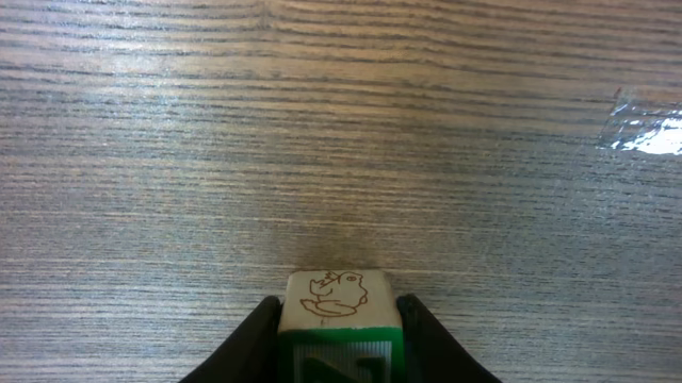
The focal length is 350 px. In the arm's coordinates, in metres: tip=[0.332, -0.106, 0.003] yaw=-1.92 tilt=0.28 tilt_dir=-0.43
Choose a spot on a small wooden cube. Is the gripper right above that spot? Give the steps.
Small wooden cube: at (339, 306)
Going straight down, the gripper lands at: (338, 314)
Error right in the image: about -0.001 m
Error up in the image: about 0.007 m
Image right, in the arm's axes = (cos(yaw), sin(yaw)) = (cos(-1.92), sin(-1.92)) = (-0.342, -0.940)
Image up, in the arm's axes = (-sin(yaw), cos(yaw)) = (0.940, -0.342)
Move = error right * image right + error up * image up = -0.001 * (-0.342, -0.940) + 0.007 * (0.940, -0.342) = (0.007, -0.001) m
New position = tip + move = (0.332, -0.106) + (0.007, -0.001) = (0.339, -0.107) m
Distance to move = sqrt(0.007^2 + (-0.001)^2) = 0.007 m
Lined up (within 0.02 m)? 0.007 < 0.02, so yes
